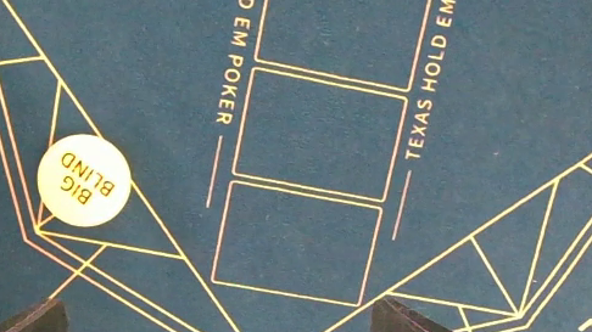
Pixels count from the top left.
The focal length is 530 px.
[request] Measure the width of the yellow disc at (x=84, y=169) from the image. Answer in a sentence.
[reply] To fit around the yellow disc at (x=84, y=169), the fingers should spread 2.0 inches.
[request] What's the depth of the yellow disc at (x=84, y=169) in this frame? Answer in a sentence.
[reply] Relative to the camera, the yellow disc at (x=84, y=169) sits at a depth of 11.3 inches.
